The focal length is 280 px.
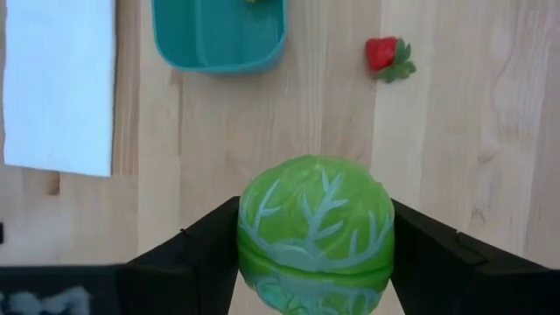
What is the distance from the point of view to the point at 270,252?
7.7cm

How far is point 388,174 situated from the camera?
0.267 meters

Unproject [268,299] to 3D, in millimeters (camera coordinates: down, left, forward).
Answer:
(40, 4, 81)

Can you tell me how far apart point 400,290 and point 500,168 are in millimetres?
236

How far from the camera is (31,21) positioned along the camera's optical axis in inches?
11.40

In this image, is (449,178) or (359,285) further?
(449,178)

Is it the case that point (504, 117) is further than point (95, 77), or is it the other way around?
point (95, 77)

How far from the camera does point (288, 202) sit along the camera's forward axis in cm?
7.6

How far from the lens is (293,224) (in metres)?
0.075

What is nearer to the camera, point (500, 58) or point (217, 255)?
point (217, 255)

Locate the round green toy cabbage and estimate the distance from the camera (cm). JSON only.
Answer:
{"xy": [316, 229], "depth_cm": 7.3}

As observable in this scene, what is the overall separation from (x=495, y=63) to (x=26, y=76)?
46.0 centimetres

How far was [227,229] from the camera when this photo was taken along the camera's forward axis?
7.8 centimetres

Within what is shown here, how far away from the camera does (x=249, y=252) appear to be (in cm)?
8.1

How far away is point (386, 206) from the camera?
0.264 ft

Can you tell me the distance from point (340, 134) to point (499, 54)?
153 mm

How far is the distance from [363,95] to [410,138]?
59 millimetres

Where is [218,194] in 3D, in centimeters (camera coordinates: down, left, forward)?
(3.6, 6.4, 28.9)
